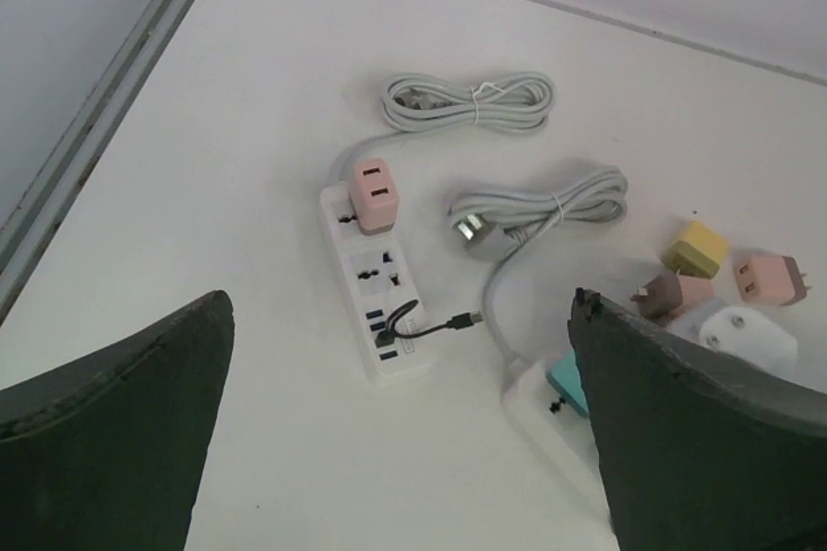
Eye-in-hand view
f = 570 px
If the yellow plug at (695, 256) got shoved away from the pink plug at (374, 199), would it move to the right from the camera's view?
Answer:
yes
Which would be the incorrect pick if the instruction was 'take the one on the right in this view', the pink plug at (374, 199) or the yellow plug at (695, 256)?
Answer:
the pink plug
